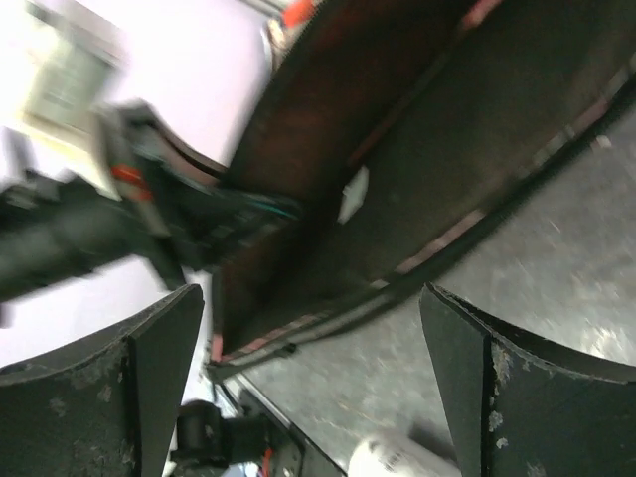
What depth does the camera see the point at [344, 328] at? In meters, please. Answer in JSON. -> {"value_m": 0.466}
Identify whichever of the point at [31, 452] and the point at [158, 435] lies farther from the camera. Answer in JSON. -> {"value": "point at [158, 435]"}
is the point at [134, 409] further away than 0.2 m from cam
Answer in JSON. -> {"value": false}
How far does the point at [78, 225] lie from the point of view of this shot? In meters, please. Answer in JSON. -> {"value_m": 0.202}
